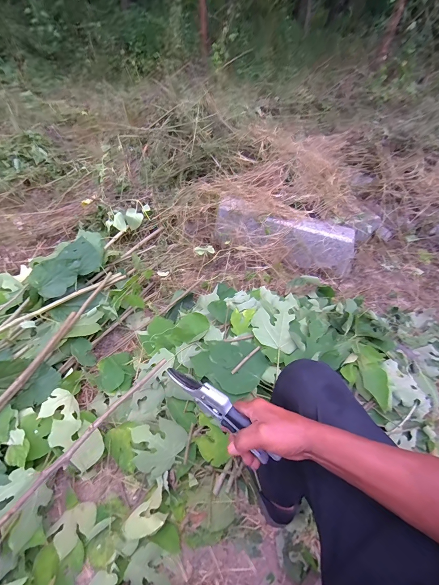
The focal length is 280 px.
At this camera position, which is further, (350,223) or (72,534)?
(350,223)

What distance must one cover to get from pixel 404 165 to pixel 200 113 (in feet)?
3.967

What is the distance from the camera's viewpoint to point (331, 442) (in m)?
0.354

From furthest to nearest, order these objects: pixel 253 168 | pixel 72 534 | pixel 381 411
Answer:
pixel 253 168
pixel 381 411
pixel 72 534

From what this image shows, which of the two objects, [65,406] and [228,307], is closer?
[65,406]

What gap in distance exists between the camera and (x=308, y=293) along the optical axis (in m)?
1.153

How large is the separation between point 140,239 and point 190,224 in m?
0.237

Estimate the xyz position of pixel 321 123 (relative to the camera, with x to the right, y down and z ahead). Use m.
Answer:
(0.882, -1.457, 2.452)

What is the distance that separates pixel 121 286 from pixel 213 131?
1.243 metres

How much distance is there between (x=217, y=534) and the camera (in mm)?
663

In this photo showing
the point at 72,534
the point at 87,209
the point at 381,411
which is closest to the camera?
the point at 72,534

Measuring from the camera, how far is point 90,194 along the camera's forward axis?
4.031 feet

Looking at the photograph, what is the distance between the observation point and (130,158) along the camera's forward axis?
4.646 feet

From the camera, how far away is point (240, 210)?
1232mm

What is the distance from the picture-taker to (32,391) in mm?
740

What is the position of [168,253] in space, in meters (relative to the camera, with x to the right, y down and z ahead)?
(-0.216, -0.165, 1.202)

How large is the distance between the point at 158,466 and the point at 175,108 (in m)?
1.635

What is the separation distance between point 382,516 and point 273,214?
1.080m

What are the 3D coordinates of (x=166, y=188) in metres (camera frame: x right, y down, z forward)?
(-0.271, -0.539, 1.468)

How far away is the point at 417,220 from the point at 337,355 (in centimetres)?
122.7

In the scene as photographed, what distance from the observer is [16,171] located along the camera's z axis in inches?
63.83

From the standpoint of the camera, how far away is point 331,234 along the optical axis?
1.275m

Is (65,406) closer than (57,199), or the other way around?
(65,406)
